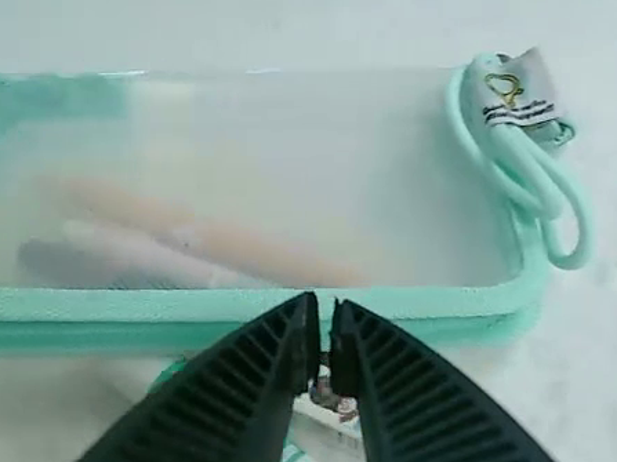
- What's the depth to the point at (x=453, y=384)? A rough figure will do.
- Around 10 cm.
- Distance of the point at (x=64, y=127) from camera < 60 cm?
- Yes.
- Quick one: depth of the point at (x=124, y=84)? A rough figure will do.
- Around 29 cm.
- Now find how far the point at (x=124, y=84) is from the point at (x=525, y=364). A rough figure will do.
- Around 21 cm.
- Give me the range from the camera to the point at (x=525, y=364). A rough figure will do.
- Around 20 cm.
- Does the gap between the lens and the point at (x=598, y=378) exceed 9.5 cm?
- Yes.
